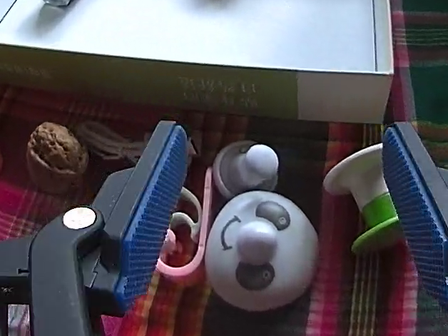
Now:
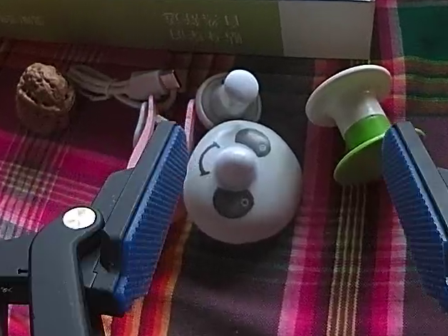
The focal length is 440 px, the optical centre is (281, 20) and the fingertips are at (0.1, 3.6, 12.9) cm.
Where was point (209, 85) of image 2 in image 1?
[226, 154]
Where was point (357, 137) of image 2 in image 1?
[375, 214]
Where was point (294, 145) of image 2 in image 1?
[312, 215]
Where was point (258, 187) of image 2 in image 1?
[279, 260]
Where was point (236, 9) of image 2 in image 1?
[253, 78]
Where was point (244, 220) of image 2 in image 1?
[265, 291]
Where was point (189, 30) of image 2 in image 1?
[203, 93]
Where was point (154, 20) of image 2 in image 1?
[167, 80]
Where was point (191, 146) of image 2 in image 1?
[211, 215]
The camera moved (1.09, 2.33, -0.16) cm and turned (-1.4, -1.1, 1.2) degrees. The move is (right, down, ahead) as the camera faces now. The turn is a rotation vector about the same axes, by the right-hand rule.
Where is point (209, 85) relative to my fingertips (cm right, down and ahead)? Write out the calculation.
Match in image 1: (226, 154)
Lens distortion: too large to triangulate
Depth ~ 16.6 cm
Right of the camera = (x - centre x) * depth / focal length = (209 - 281) * 16.6 / 440 = -2.7 cm
Down from the camera = (y - centre y) * depth / focal length = (85 - 20) * 16.6 / 440 = 2.5 cm
From the fingertips = (right, down, depth) - fingertips = (-2.7, 2.5, 16.6) - (0.1, 3.6, 12.9) = (-2.8, -1.1, 3.7) cm
If I closed now, would that point be between the fingertips? no
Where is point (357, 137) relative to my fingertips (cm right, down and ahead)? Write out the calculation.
Match in image 1: (375, 214)
Lens distortion: too large to triangulate
Depth ~ 13.9 cm
Right of the camera = (x - centre x) * depth / focal length = (357 - 281) * 13.9 / 440 = 2.4 cm
Down from the camera = (y - centre y) * depth / focal length = (137 - 20) * 13.9 / 440 = 3.7 cm
From the fingertips = (right, down, depth) - fingertips = (2.4, 3.7, 13.9) - (0.1, 3.6, 12.9) = (2.3, 0.1, 1.0) cm
If I closed now, would that point be between the fingertips? maybe
